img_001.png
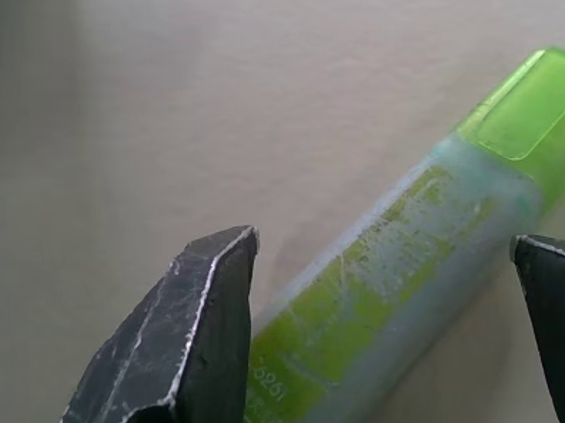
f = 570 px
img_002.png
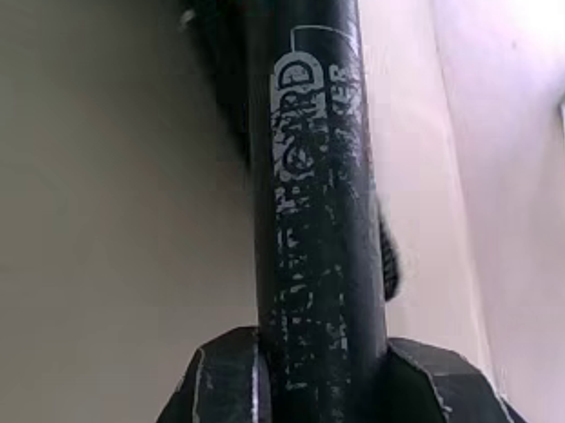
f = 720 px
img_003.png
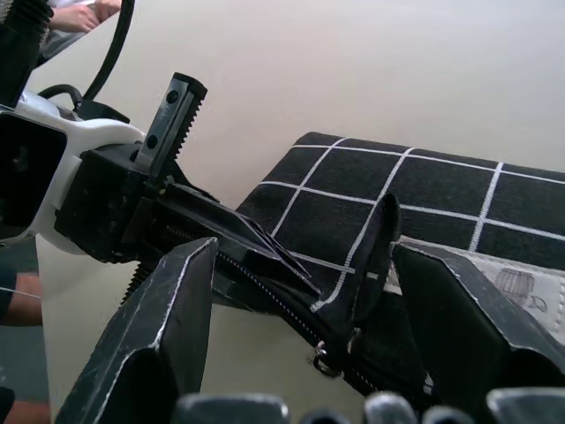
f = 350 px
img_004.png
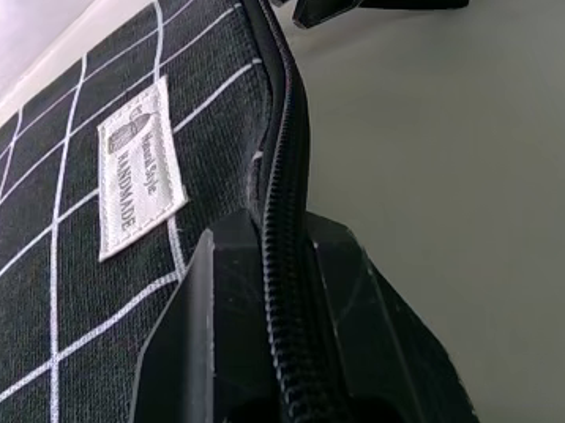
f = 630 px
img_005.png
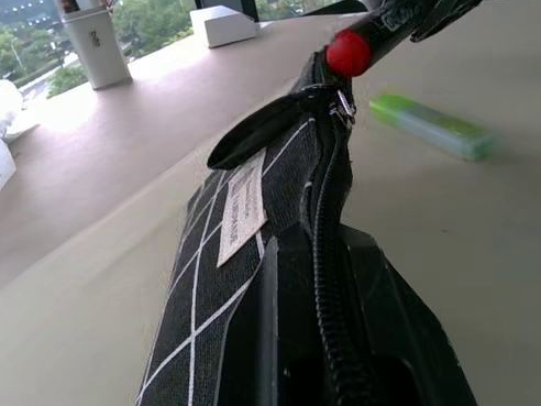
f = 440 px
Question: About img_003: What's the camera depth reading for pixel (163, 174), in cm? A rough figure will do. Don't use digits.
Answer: fourteen centimetres

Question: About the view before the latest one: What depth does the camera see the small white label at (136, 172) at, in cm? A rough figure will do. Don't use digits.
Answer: fourteen centimetres

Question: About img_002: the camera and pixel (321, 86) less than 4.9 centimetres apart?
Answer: no

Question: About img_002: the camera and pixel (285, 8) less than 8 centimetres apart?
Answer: no

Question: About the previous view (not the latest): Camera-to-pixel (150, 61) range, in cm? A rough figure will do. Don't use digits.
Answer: eighteen centimetres

